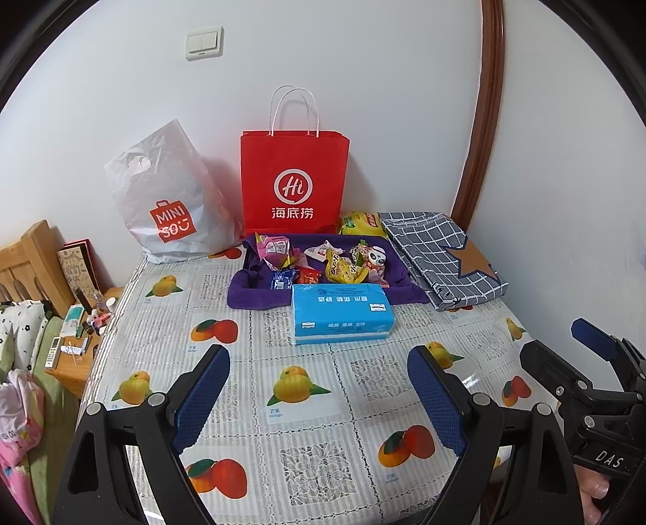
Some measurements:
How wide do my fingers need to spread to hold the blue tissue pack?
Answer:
approximately 9.4 centimeters
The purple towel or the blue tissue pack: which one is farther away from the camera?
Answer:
the purple towel
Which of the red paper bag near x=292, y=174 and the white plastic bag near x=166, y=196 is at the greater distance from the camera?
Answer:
the red paper bag
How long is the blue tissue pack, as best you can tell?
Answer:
approximately 15.2 centimeters
